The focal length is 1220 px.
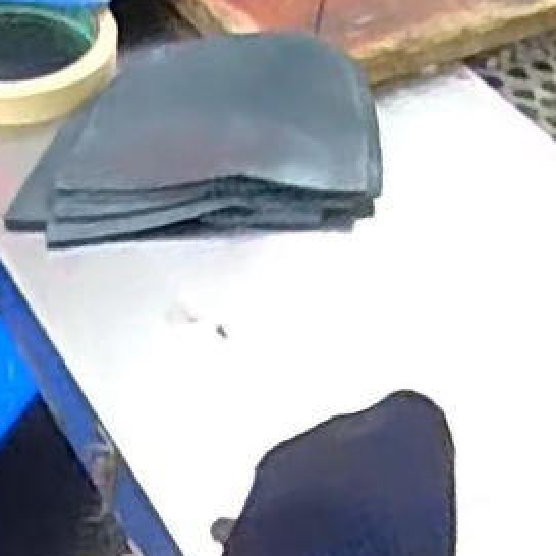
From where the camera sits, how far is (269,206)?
0.47 metres

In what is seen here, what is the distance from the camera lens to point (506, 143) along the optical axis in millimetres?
521

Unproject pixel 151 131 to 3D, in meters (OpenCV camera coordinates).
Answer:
(-0.050, -0.058, 0.482)

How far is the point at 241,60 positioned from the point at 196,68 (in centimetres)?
1.9

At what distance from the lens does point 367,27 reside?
0.54m

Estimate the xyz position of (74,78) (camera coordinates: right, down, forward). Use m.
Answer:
(-0.084, -0.083, 0.500)

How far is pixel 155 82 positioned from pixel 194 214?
6.9cm

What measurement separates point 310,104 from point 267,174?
0.04 metres

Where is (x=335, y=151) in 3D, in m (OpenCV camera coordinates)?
(0.022, -0.049, 0.478)

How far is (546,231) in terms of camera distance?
1.575 ft

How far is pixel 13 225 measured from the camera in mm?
458

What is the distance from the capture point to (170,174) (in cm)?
46.6

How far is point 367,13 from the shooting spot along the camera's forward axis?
0.55m

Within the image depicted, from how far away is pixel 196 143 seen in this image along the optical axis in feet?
1.55

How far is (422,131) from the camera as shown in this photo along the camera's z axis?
0.52 metres
